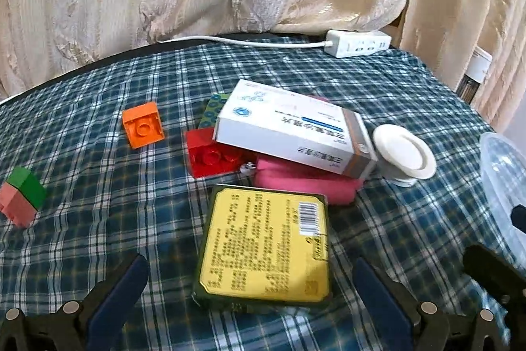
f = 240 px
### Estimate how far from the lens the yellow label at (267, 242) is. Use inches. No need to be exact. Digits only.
5

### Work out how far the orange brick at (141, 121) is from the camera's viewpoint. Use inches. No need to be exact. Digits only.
7

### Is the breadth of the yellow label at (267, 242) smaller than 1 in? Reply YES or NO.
NO

